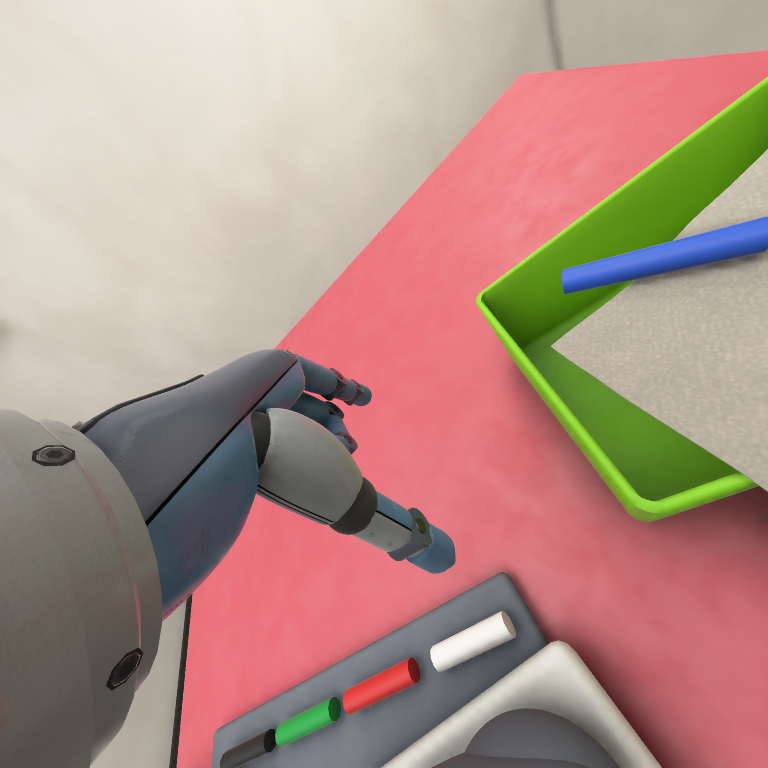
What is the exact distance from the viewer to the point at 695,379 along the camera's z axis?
0.134m

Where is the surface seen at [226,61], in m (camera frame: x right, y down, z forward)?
(-0.477, -0.977, 0.851)

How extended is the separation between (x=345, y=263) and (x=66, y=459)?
1.482 metres

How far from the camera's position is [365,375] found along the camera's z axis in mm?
454

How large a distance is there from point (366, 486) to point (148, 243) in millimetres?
1444

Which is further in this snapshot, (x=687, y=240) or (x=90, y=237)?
(x=90, y=237)

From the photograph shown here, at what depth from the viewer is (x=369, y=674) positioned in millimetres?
264

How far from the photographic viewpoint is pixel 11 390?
1.249 m

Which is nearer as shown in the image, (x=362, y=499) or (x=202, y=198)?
(x=362, y=499)

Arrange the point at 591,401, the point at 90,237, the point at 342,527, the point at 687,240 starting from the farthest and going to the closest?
1. the point at 90,237
2. the point at 591,401
3. the point at 687,240
4. the point at 342,527

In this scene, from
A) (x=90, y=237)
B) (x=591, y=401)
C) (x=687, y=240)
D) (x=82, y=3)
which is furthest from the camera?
(x=90, y=237)

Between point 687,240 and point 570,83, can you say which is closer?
point 687,240

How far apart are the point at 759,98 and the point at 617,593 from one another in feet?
1.072

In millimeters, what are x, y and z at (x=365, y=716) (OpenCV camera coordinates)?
(-17, 299, 252)

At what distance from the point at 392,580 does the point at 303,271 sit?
134.0cm

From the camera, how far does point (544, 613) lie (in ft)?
0.710

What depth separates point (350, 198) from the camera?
120.6cm

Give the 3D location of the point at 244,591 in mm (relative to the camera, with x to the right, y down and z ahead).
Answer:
(-215, 320, 434)

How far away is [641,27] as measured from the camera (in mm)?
859

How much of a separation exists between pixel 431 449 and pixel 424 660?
0.605ft

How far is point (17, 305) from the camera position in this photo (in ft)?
3.485

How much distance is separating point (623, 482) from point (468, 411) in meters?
0.186

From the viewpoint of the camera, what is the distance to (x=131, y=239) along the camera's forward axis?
41.29 inches
